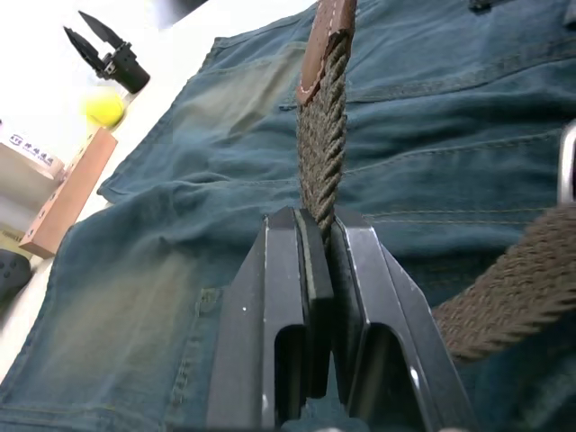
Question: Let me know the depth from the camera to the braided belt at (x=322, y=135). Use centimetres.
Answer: 8.7

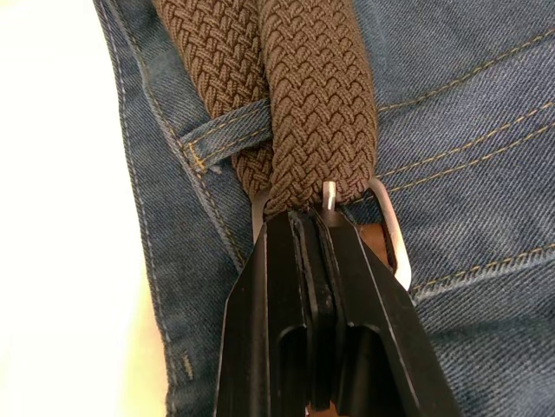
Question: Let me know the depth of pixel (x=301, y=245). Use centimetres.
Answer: 7.4

